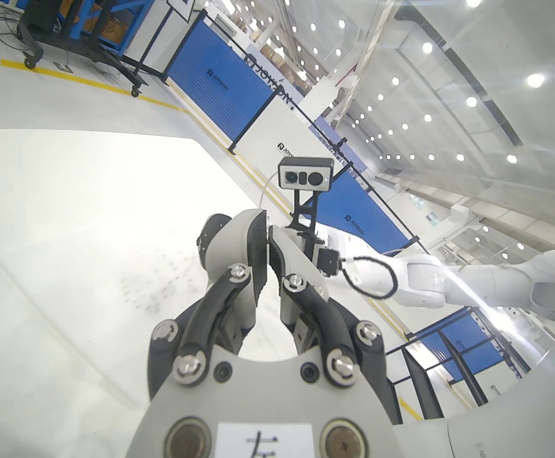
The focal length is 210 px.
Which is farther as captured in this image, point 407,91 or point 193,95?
point 407,91

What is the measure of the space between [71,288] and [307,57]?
745.3cm

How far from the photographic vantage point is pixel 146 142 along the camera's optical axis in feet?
1.590

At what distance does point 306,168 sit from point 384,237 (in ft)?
11.513

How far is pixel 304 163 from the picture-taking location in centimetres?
24.4

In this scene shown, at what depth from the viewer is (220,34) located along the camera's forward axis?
9.264ft

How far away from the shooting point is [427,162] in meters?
5.891

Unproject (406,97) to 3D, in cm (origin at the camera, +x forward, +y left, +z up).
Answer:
(482.0, -331.7, 320.1)

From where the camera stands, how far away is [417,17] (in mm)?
3155

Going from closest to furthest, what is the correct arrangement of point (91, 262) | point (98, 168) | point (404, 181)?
1. point (91, 262)
2. point (98, 168)
3. point (404, 181)

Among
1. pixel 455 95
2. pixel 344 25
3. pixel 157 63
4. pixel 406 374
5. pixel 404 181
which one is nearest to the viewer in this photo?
pixel 406 374

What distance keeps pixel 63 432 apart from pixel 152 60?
4.070m

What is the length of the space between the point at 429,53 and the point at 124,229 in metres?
5.617

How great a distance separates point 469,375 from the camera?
1432 mm

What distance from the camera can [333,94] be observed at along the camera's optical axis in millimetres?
4892

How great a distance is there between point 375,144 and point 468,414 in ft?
24.016

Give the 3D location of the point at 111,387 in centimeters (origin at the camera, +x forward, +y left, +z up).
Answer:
(18.7, 15.4, -15.4)

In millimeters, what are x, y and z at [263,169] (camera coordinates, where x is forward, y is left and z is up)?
(3389, 103, 981)

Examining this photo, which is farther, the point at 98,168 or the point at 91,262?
the point at 98,168

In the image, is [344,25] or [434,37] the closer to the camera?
[434,37]

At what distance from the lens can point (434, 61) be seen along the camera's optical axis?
3.582 m

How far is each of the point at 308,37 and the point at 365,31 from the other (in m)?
1.803

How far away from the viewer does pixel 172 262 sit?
12.96 inches
